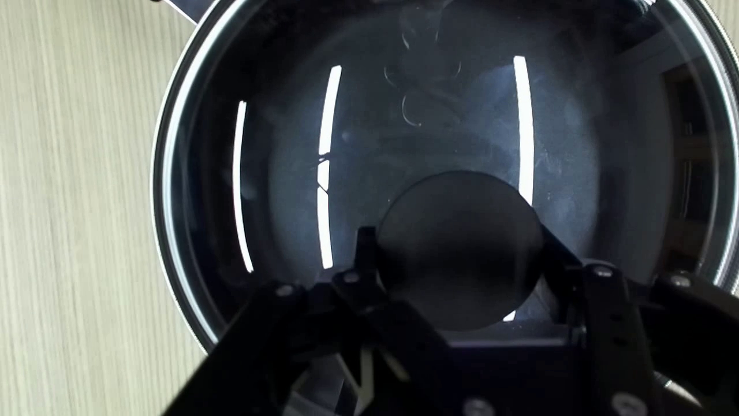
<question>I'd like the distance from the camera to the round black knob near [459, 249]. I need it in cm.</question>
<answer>Estimated at 14.5 cm.</answer>
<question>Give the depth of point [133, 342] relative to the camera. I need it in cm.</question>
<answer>I'd say 29.6 cm.</answer>
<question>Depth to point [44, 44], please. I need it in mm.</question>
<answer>Approximately 272 mm.</answer>
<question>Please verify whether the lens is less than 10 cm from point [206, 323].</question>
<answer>No</answer>
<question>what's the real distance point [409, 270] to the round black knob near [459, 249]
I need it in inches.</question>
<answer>Close to 0.7 in.</answer>
